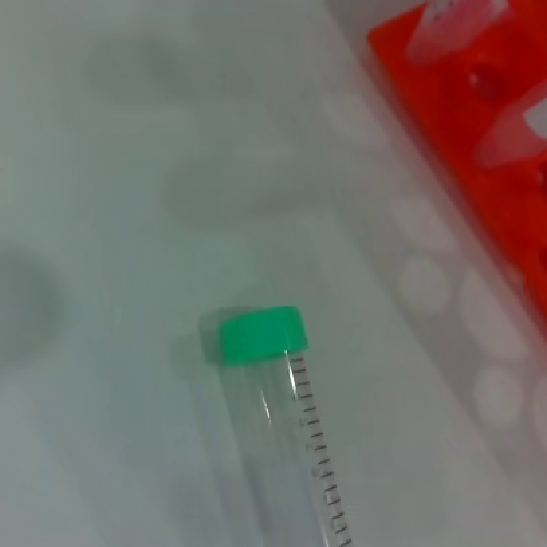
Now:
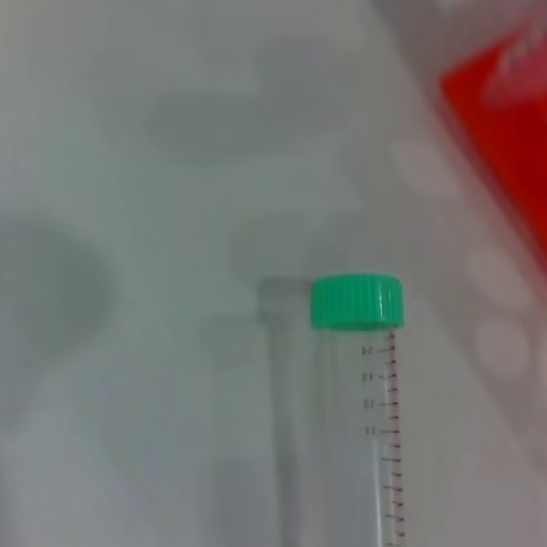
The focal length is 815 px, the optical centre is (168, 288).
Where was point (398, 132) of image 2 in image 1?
[330, 84]
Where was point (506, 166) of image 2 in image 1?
[430, 118]
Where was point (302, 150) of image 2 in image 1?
[239, 98]
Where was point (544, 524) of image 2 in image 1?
[468, 452]
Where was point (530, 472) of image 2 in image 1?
[454, 403]
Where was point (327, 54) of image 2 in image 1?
[263, 8]
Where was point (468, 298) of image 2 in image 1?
[396, 241]
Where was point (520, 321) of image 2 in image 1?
[445, 263]
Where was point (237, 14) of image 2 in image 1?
out of view
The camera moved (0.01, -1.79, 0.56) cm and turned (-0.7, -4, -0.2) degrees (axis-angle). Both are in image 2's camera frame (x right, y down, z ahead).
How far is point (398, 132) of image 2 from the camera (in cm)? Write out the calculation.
Match in image 1: (330, 84)
Lens distortion: small
Corrected for the turn = (330, 84) rotated by (0.7, 4, 0.2) degrees = (391, 71)
Disparity in y = 71 - 132 = -61 px
Pixels from centre = 71 - 288 = -217 px
Depth = (focal length * move down - pixels from centre * move ahead) / disparity = (815 * (-1.79) - (-217) * 0.56) / (-61) = (-1458.85 - (-121.52)) / (-61) = -1337.33 / (-61) = 21.9 cm
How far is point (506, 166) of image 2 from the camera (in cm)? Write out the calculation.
Match in image 1: (430, 118)
Lens distortion: small
Corrected for the turn = (430, 118) rotated by (0.7, 4, 0.2) degrees = (496, 104)
Disparity in y = 104 - 166 = -62 px
Pixels from centre = 104 - 288 = -184 px
Depth = (focal length * move down - pixels from centre * move ahead) / disparity = (815 * (-1.79) - (-184) * 0.56) / (-62) = (-1458.85 - (-103.04)) / (-62) = -1355.81 / (-62) = 21.9 cm
